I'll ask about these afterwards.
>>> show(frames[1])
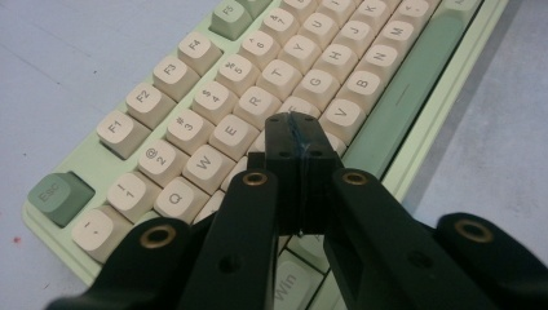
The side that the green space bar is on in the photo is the right.
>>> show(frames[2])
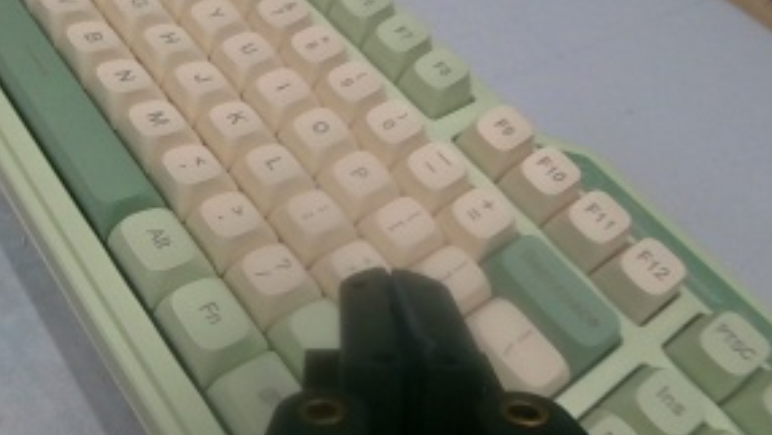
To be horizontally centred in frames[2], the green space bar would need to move right.
